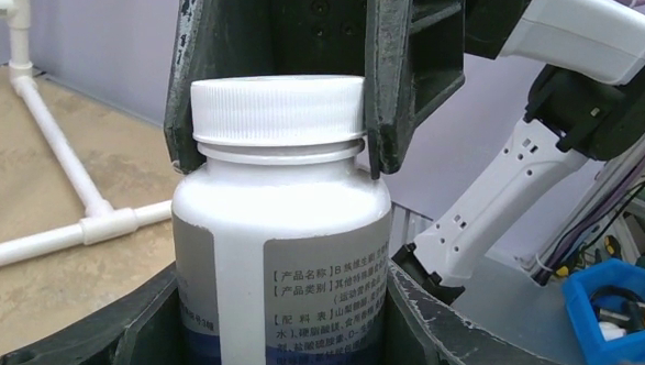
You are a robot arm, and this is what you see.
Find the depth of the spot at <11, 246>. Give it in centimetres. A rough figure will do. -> ~52 centimetres
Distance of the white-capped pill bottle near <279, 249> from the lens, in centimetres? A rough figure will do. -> ~9 centimetres
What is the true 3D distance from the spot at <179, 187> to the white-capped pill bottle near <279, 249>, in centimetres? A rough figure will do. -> ~3 centimetres
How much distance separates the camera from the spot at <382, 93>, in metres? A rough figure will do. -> ~0.10 metres
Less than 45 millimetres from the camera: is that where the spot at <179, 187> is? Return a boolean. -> False
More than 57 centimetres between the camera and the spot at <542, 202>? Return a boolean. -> True
